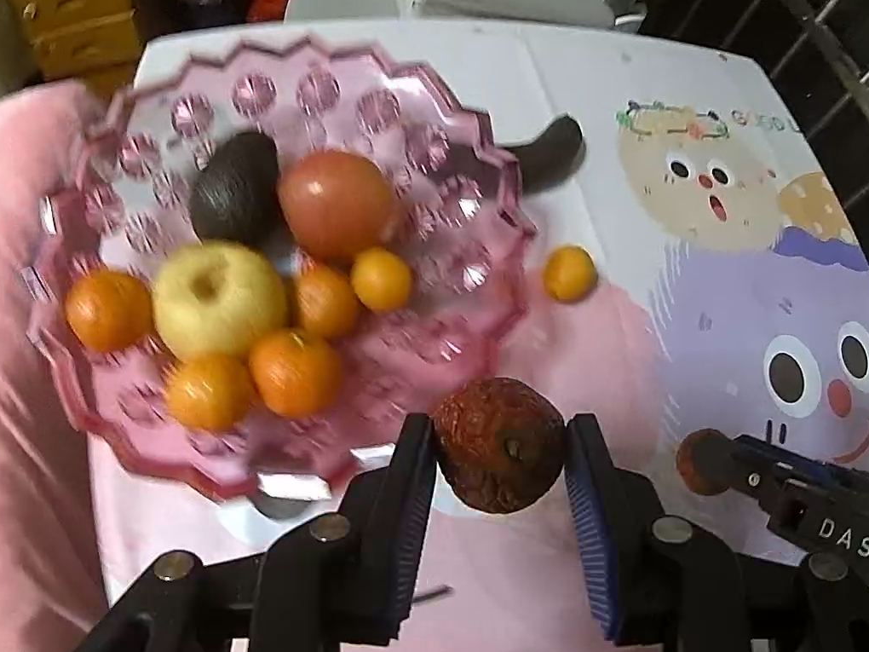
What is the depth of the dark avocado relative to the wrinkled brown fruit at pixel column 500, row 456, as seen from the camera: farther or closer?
farther
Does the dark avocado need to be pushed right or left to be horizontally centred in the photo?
right
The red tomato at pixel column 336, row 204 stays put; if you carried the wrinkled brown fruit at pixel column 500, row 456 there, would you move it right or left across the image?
left
